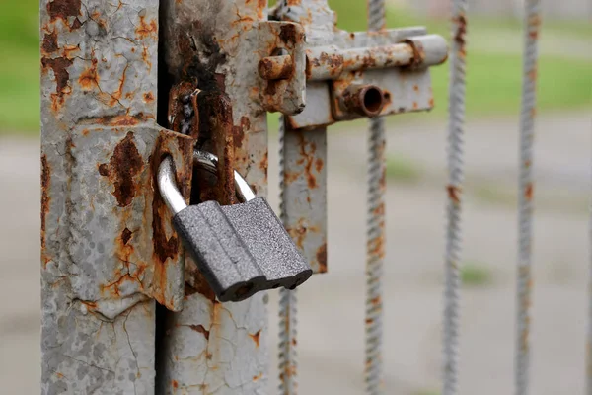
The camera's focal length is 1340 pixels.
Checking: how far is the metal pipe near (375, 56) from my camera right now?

approx. 79.1 cm

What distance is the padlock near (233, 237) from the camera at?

approx. 65.3 cm

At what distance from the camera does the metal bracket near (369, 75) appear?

approx. 80.1 cm

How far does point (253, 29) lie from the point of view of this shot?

approx. 71.7 cm

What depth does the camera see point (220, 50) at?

approx. 71.4 cm

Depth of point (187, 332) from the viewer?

approx. 73.2 cm

